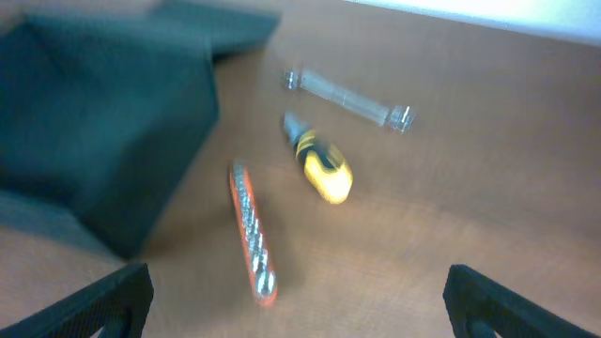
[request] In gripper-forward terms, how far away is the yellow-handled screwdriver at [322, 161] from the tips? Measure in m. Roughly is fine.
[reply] 0.19
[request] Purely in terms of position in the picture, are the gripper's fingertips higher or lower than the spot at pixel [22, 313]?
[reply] higher
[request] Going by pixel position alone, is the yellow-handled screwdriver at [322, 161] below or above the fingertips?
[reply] above
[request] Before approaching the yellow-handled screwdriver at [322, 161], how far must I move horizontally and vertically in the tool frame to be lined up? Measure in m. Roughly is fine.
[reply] right: 0.02, down: 0.04
